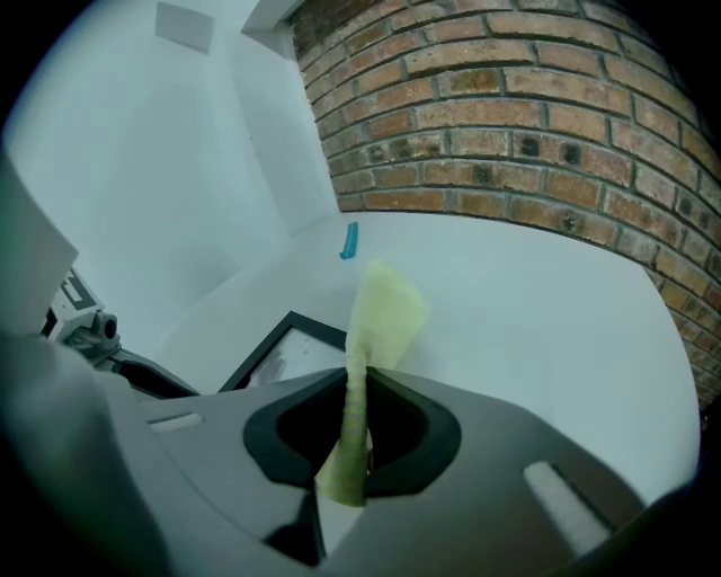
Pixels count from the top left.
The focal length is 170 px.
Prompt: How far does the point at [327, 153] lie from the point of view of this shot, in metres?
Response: I'd say 0.423 m.

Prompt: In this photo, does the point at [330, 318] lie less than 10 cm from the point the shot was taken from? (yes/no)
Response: no

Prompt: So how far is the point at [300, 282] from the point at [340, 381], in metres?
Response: Around 0.186 m.

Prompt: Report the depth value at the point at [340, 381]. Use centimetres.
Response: The depth is 9.2 cm.

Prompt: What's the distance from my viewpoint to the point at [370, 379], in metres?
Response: 0.094 m.

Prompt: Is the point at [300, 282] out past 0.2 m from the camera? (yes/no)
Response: yes

